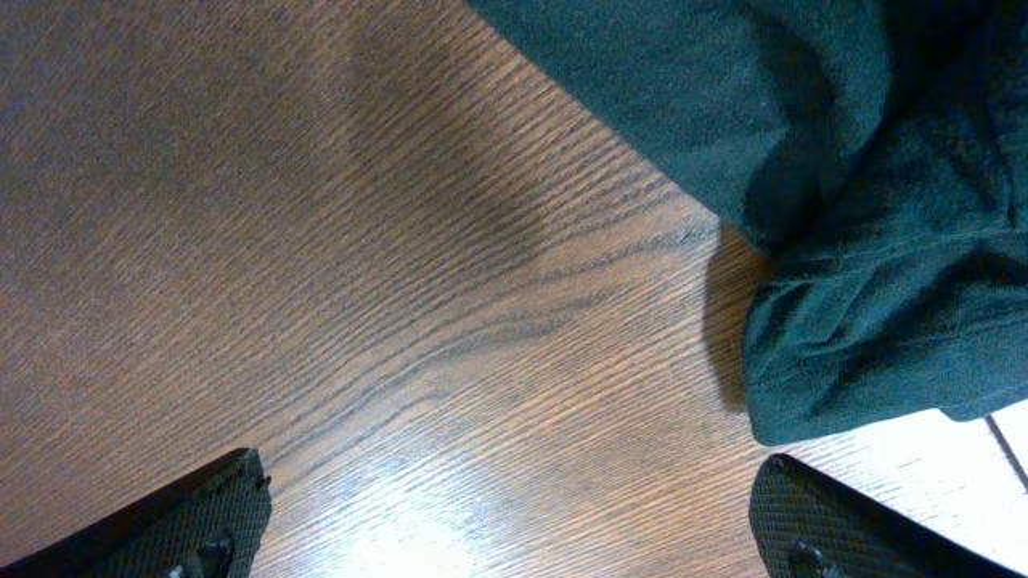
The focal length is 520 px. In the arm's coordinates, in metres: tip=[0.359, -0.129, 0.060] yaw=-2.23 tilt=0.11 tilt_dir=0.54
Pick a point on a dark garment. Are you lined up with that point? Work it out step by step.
Dark garment: at (826, 113)
Where the gripper would land: (534, 316)
Error right in the image ~ 0.064 m
Error up in the image ~ 0.061 m
Image right, in the arm's axes = (cos(yaw), sin(yaw)) = (cos(-2.23), sin(-2.23)) = (-0.612, -0.790)
Image up, in the arm's axes = (-sin(yaw), cos(yaw)) = (0.790, -0.612)
Move = error right * image right + error up * image up = 0.064 * (-0.612, -0.790) + 0.061 * (0.790, -0.612) = (0.009, -0.088) m
Target = tip + move = (0.359, -0.129) + (0.009, -0.088) = (0.368, -0.217) m
Length of the move = sqrt(0.009**2 + (-0.088)**2) = 0.088 m
Lined up (within 0.02 m)? 0.088 >= 0.02, so no
